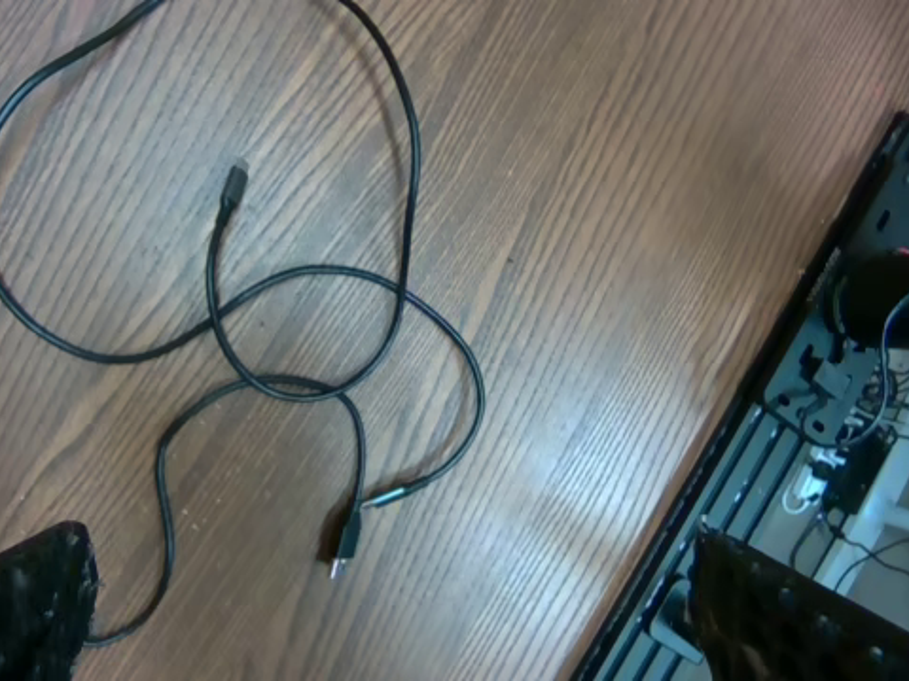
How far in front of the end effector tip, along its axis, is the connector seen at 351,530? (Unit: cm) Number only. 21.3
Do I correct left or right to get aligned with the connector seen at 351,530? left
